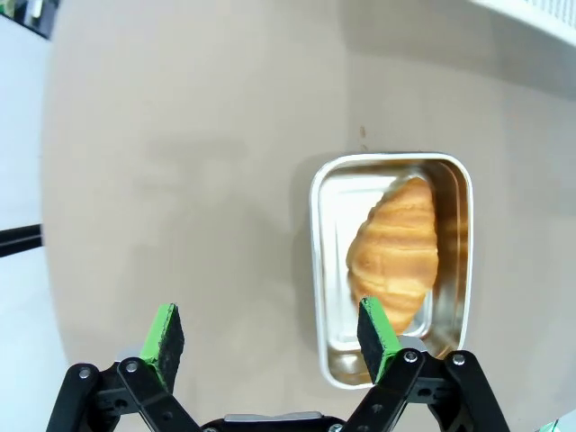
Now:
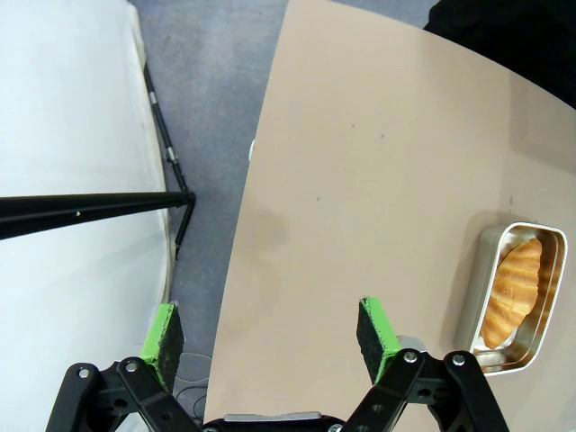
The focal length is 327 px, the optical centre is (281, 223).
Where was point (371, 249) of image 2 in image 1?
[166, 239]
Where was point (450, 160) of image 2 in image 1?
[247, 103]
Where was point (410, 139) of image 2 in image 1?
[187, 95]
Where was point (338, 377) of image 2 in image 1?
[186, 391]
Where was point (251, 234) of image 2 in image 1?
[55, 245]
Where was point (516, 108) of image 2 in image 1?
[349, 10]
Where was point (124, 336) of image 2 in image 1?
hidden
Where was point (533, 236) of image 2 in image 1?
[414, 174]
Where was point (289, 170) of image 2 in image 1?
[70, 171]
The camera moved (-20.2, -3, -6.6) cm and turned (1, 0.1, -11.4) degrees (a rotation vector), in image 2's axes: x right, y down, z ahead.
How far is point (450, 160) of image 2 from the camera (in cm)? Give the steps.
In image 1: (247, 103)
Lens distortion: too large to triangulate
Estimated depth ≈ 33.5 cm
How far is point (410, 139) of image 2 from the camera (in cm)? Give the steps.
In image 1: (187, 95)
Lens distortion: too large to triangulate
Estimated depth ≈ 33.3 cm
